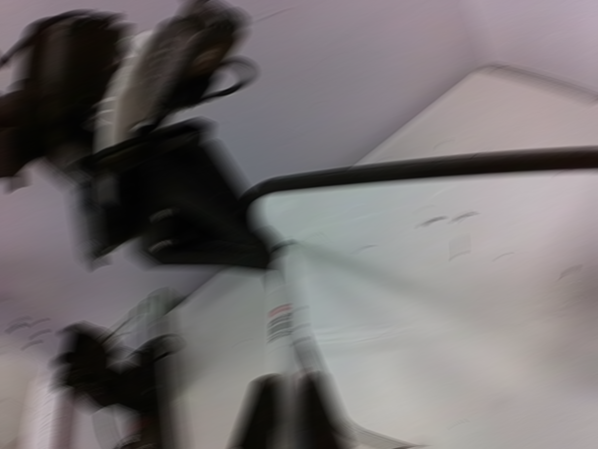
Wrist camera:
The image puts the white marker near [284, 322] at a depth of 11.2 centimetres.
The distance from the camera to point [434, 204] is 9.9 centimetres.
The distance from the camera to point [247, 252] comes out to 17.0 centimetres.
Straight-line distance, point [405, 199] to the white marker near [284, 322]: 6.1 centimetres.
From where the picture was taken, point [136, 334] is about 50.4 centimetres away.
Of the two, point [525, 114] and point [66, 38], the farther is point [525, 114].
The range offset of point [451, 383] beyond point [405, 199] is 2.7 centimetres.
